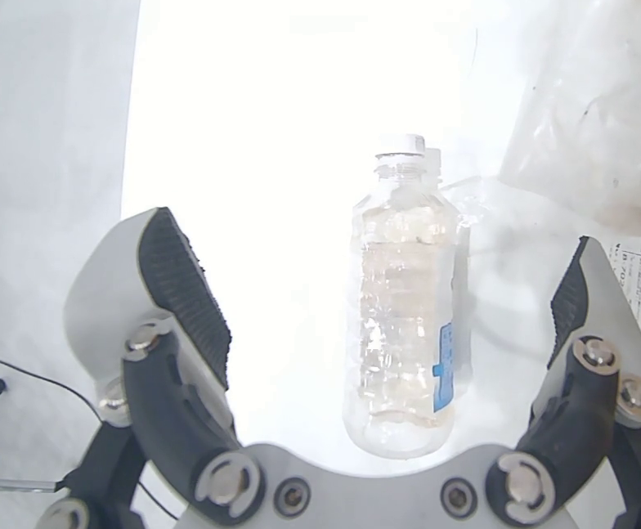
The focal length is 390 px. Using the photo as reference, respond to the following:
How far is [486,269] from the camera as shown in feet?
0.780

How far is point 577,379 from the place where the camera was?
75 mm

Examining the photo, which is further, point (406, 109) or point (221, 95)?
point (221, 95)

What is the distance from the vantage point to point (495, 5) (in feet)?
0.703

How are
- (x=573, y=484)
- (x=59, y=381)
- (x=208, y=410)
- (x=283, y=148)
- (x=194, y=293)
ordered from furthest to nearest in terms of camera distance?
1. (x=59, y=381)
2. (x=283, y=148)
3. (x=194, y=293)
4. (x=208, y=410)
5. (x=573, y=484)

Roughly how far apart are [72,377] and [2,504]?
0.658 m

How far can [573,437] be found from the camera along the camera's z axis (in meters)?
0.067

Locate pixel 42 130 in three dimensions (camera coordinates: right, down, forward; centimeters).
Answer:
(-82.7, -39.9, 121.8)

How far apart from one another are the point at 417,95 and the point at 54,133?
1309mm

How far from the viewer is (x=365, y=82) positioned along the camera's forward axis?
0.255 metres

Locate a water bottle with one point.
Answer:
(400, 311)

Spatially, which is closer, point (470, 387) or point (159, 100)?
point (470, 387)

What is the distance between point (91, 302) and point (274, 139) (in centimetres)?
22.1

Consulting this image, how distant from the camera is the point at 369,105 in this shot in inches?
10.07

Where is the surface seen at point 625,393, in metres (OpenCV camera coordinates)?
(0.064, 0.028, 0.076)

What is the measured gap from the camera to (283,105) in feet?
0.926

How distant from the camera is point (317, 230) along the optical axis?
0.929 ft
